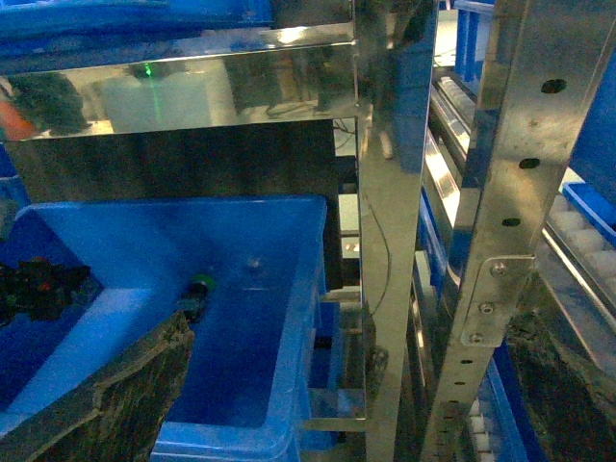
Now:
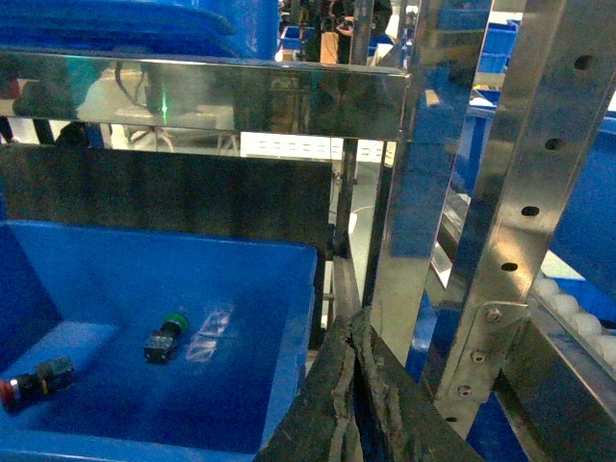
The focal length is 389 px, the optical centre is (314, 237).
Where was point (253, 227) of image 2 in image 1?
[259, 184]
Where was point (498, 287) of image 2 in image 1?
[500, 241]
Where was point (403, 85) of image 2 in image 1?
[351, 54]
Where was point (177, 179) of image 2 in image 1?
[176, 145]
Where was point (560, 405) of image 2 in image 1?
hidden
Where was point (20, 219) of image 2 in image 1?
[43, 201]
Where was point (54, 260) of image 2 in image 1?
[82, 236]
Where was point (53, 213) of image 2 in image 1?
[70, 192]
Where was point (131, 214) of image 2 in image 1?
[140, 184]
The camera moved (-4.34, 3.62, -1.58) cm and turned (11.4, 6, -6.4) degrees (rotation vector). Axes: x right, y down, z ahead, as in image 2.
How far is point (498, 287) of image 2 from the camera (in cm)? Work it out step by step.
Match in image 1: (500, 241)
Lens distortion: small
Without the rotation = (500, 241) rotated by (-11.4, -6, 6.4) degrees = (450, 336)
Parallax in y = 336 - 287 = 49 px
Pixels from centre = 336 - 237 = 99 px
Depth = (focal length · move down - pixels from centre · move ahead) / parallax = (389 · 3.62 - 99 · (-1.58)) / 49 = (1408.18 - (-156.42)) / 49 = 1564.6 / 49 = 31.9 cm
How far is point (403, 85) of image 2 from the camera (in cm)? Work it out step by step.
Match in image 1: (351, 54)
Lens distortion: small
Without the rotation = (351, 54) rotated by (-11.4, -6, 6.4) degrees = (324, 145)
Parallax in x = 324 - 403 = -79 px
Pixels from centre = 324 - 314 = 10 px
Depth = (focal length · move right - pixels from centre · move ahead) / parallax = (389 · (-4.34) - 10 · (-1.58)) / (-79) = (-1688.26 - (-15.8)) / (-79) = -1672.46 / (-79) = 21.2 cm
